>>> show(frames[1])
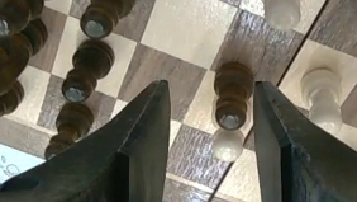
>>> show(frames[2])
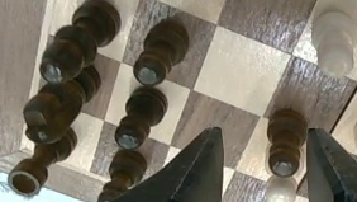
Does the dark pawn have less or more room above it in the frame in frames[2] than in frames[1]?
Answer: more
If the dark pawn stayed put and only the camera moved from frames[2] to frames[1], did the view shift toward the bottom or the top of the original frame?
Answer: the bottom
